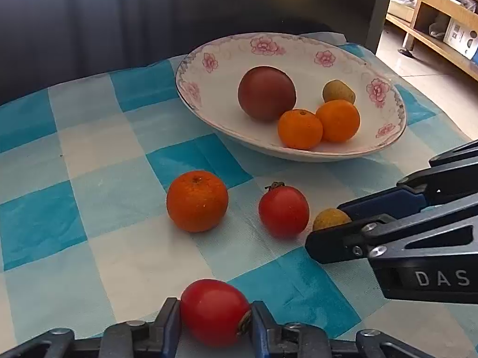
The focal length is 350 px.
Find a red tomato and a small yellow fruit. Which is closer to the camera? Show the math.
Red tomato: at (212, 308), depth ≈ 13.7 cm
Small yellow fruit: at (331, 213), depth ≈ 18.1 cm
Comparison: 13.7 < 18.1
Answer: red tomato
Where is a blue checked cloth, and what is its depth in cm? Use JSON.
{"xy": [10, 226], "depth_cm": 19.4}
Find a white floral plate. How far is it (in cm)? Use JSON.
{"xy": [207, 79], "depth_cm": 26.9}
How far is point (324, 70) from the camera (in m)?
0.29
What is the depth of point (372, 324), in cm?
16.5
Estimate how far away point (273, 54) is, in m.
0.30
